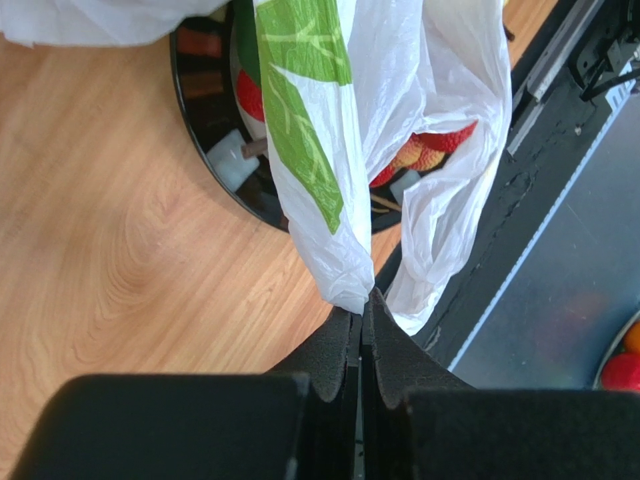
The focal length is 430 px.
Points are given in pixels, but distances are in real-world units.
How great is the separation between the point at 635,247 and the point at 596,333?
5.43 inches

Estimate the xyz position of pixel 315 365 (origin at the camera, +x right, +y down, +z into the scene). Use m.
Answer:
(-0.001, 0.024, 0.083)

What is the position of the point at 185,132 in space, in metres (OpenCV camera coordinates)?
(-0.077, -0.062, 0.259)

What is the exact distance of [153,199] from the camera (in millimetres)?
263

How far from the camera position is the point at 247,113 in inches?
10.06

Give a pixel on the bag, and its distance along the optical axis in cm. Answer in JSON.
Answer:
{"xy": [358, 285], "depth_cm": 12.8}

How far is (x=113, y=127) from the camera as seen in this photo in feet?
0.793

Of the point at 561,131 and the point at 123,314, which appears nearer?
the point at 123,314

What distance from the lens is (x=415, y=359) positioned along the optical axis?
0.288 ft

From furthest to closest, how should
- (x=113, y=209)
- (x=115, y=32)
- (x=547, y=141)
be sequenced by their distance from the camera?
1. (x=547, y=141)
2. (x=113, y=209)
3. (x=115, y=32)

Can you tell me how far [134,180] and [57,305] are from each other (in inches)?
3.27

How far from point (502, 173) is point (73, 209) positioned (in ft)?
1.120

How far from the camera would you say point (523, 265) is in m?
0.456

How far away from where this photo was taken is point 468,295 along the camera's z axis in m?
0.425

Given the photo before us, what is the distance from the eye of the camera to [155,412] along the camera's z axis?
3.4cm

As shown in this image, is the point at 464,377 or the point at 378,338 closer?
the point at 378,338

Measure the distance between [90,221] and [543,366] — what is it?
21.89 inches

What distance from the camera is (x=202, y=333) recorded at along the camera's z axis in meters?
0.307
